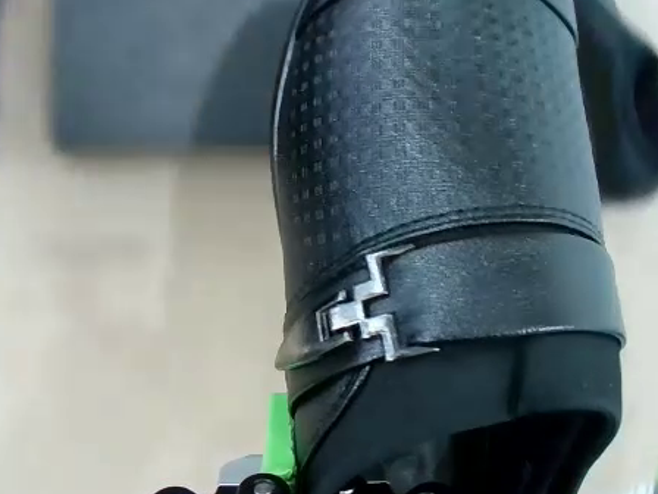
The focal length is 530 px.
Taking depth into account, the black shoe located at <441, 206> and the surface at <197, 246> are 290 mm apart.
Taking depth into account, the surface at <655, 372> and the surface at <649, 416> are 48 mm apart.
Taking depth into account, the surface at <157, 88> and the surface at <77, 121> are 52 mm apart.
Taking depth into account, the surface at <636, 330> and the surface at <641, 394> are 70 mm apart.
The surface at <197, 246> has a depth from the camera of 364 mm.
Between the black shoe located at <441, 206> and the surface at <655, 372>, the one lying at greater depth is the surface at <655, 372>.
